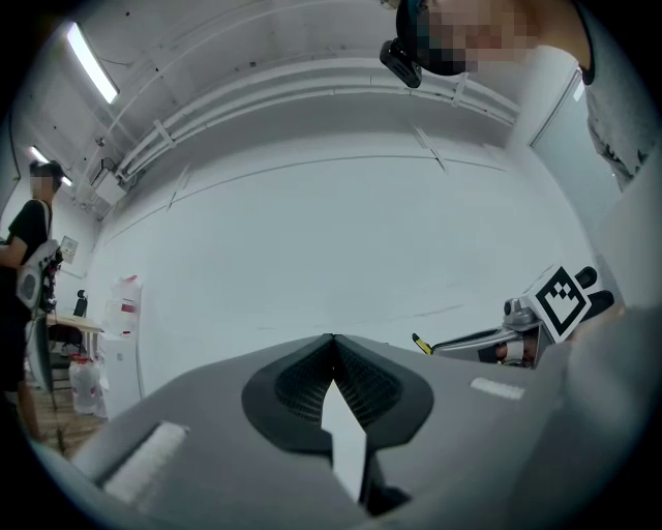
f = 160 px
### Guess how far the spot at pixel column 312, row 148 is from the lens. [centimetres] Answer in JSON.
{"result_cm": 110.8}

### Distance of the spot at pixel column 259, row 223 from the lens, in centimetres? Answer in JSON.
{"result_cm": 85.0}

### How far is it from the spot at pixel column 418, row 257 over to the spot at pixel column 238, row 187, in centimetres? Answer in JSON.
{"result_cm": 125.3}

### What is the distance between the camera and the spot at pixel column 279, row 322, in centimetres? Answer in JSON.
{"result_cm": 66.0}

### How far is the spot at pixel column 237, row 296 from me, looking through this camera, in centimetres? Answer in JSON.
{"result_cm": 71.3}

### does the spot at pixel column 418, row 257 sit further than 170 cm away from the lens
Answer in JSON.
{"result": false}

